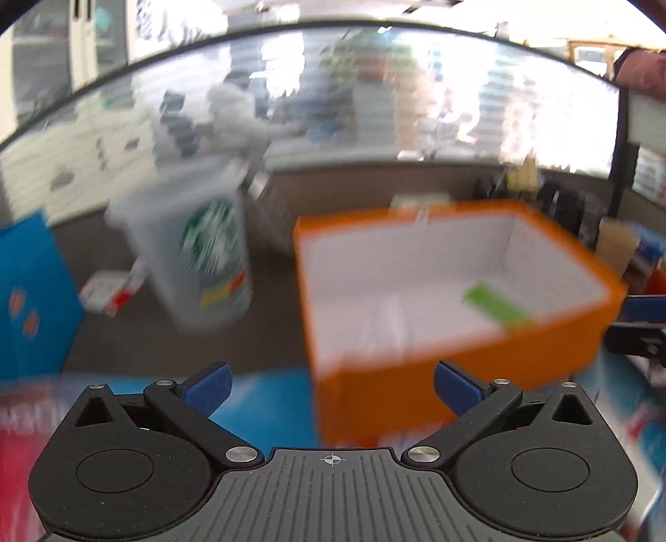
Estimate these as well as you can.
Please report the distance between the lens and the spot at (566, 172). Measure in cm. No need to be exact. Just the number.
44
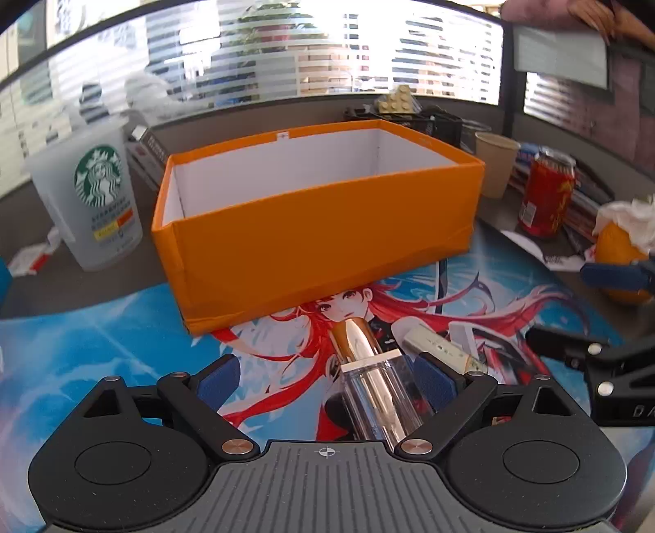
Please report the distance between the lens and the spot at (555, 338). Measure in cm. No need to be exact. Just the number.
13
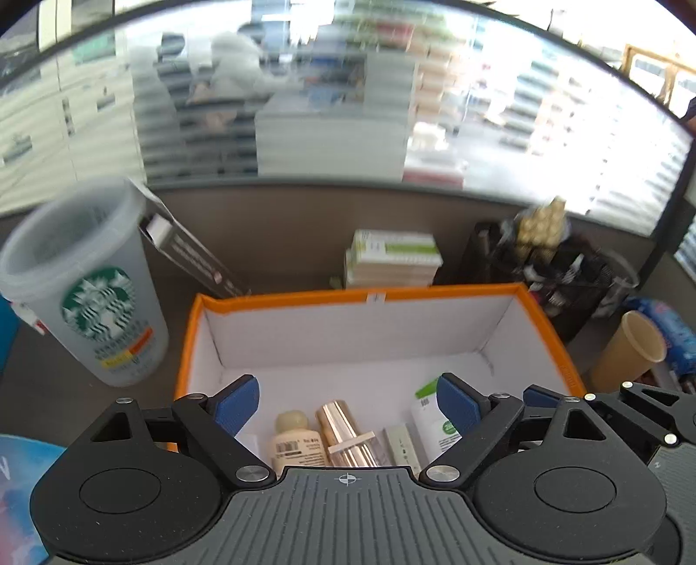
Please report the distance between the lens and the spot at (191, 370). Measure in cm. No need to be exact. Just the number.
20
